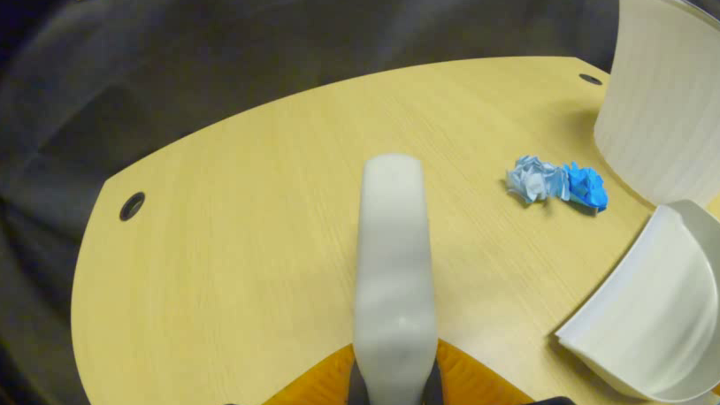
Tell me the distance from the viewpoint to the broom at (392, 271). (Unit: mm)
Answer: 121 mm
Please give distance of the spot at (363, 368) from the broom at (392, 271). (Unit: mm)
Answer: 51 mm
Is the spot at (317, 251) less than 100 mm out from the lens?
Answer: no
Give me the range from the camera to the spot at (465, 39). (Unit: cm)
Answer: 46.1 cm
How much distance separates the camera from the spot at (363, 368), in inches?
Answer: 3.9 in
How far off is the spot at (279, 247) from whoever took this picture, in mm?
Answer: 242 mm
